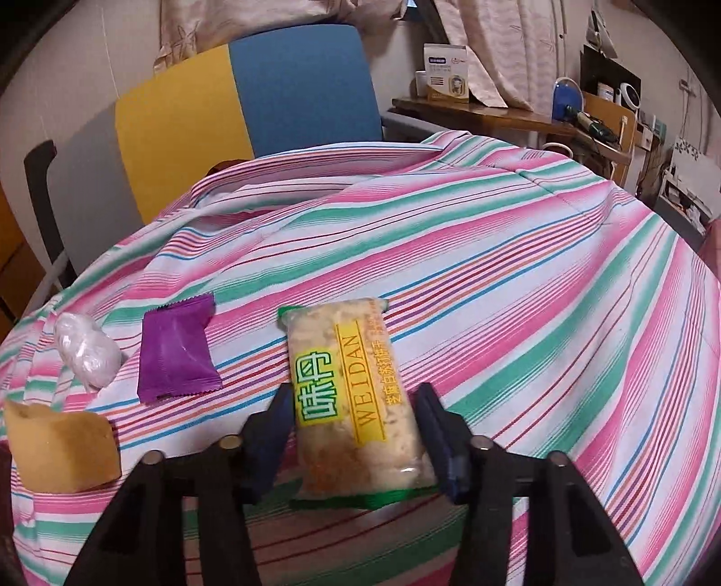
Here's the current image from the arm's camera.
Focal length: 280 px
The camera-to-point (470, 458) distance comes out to 70 millimeters.
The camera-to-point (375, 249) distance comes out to 196 millimeters.
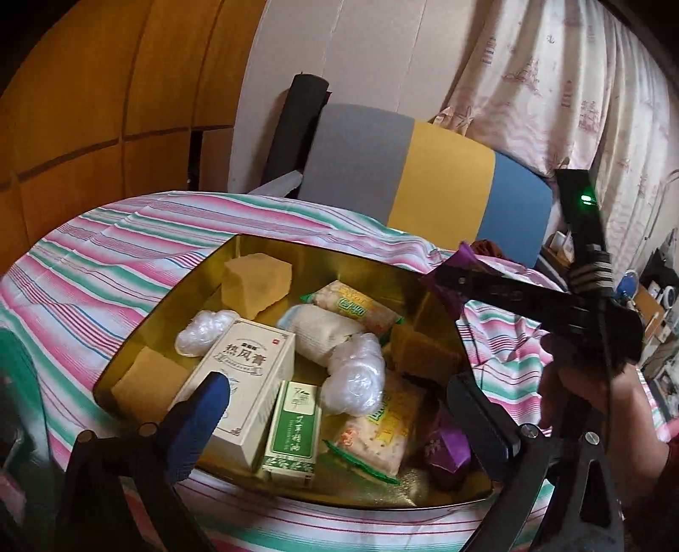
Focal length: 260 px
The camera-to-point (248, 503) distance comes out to 126 millimeters.
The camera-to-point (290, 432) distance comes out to 145 millimeters.
